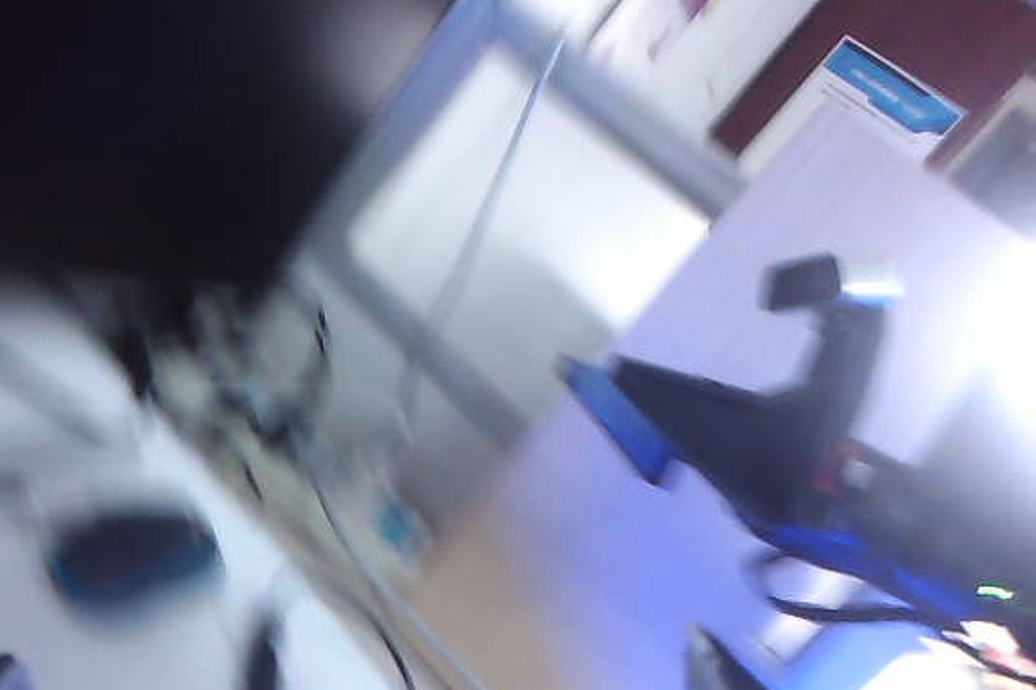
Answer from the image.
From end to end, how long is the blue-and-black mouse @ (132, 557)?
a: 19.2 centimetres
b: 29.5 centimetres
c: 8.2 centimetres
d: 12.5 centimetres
c: 8.2 centimetres
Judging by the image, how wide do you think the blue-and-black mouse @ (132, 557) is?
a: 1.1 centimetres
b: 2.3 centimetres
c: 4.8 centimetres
c: 4.8 centimetres
